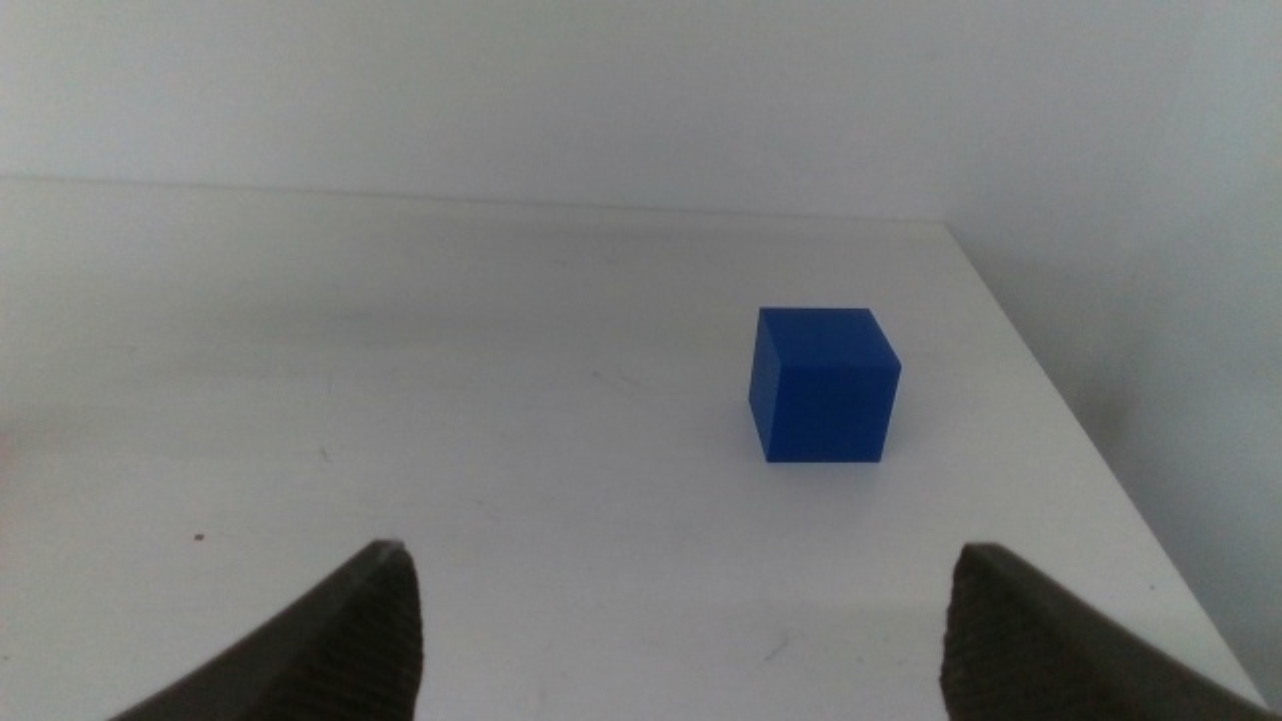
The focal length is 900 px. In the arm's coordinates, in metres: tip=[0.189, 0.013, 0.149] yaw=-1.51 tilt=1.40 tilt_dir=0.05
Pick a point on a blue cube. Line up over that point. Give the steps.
Blue cube: at (826, 363)
Where the gripper would land: below the image
Error right in the image ≈ 0.078 m
Error up in the image ≈ 0.240 m
Image right, in the arm's axes = (cos(yaw), sin(yaw)) = (cos(-1.51), sin(-1.51)) = (0.061, -0.998)
Image up, in the arm's axes = (-sin(yaw), cos(yaw)) = (0.998, 0.061)
Move = error right × image right + error up × image up = 0.078 × (0.061, -0.998) + 0.240 × (0.998, 0.061) = (0.244, -0.063) m
New position = tip + move = (0.189, 0.013) + (0.244, -0.063) = (0.433, -0.050) m
Distance to move = √(0.244² + (-0.063)²) = 0.252 m
Already lined up (within 0.02 m)? 0.252 ≥ 0.02, so no
